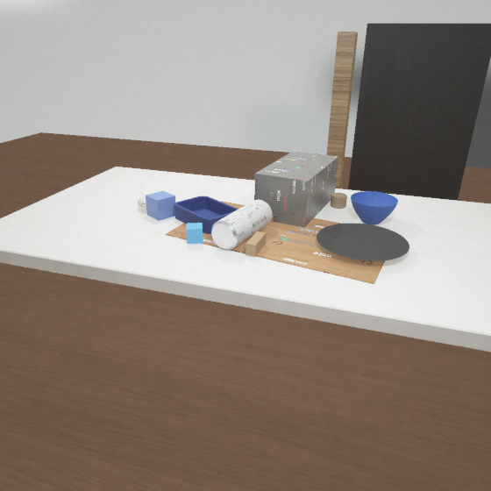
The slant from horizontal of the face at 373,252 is 0°.
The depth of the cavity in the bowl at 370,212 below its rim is 0.040 metres.
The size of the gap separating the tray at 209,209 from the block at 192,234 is 0.015 metres.
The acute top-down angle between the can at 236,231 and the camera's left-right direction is 59°.
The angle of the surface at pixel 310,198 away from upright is 0°.
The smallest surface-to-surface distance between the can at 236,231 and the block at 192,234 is 0.020 metres.
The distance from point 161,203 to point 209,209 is 0.103 metres.
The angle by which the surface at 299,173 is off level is 0°.
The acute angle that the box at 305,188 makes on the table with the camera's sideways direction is 64°.
